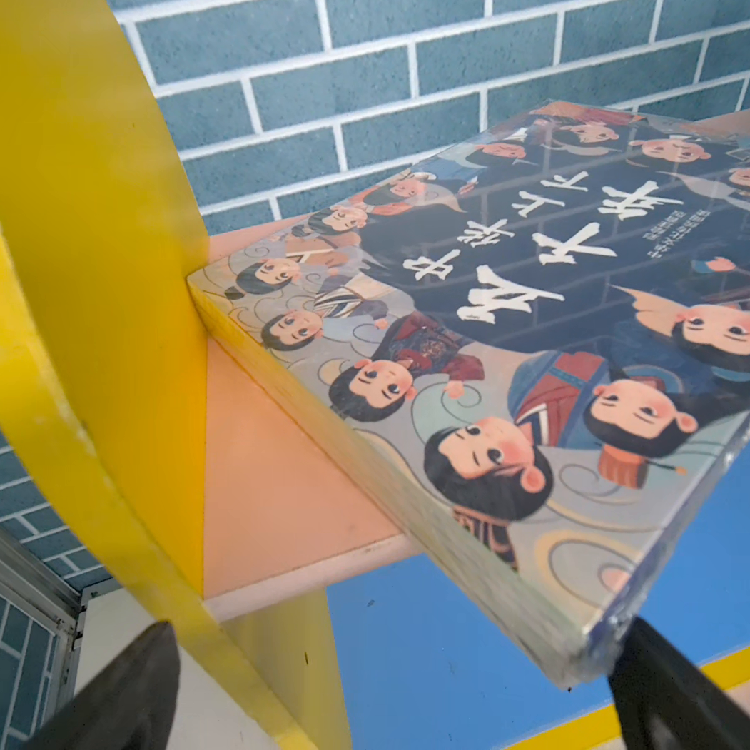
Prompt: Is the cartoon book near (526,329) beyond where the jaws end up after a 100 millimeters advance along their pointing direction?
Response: Nope.

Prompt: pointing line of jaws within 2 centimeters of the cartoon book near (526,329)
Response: Nope.

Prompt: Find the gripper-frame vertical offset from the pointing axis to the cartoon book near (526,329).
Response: Up by 32 millimeters.

